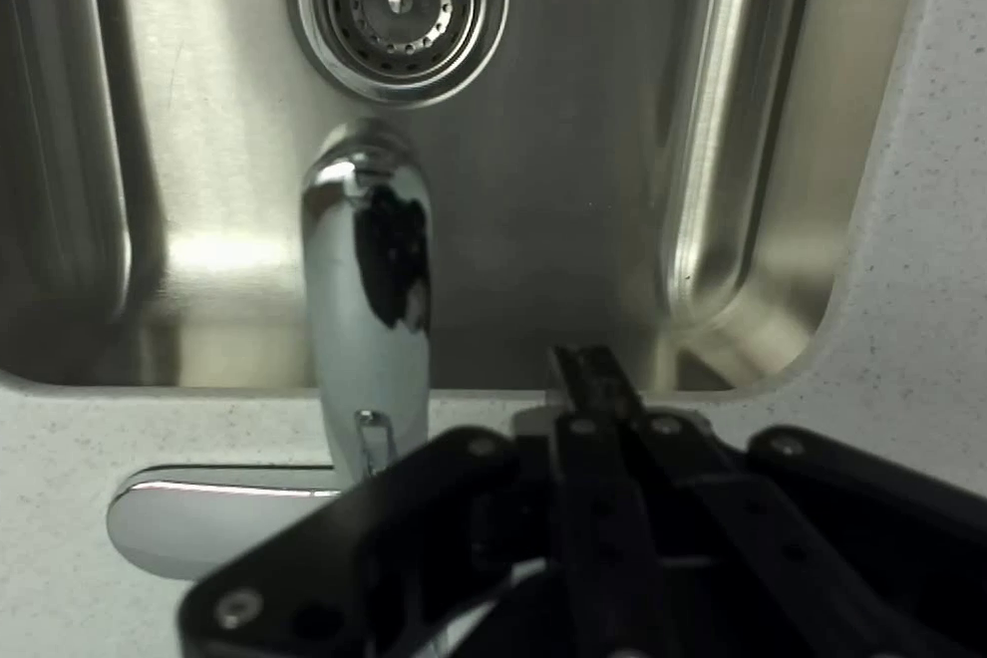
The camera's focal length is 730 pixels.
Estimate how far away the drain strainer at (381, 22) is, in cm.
41.0
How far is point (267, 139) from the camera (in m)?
0.431
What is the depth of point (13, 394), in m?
0.312
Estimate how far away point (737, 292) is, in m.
0.424
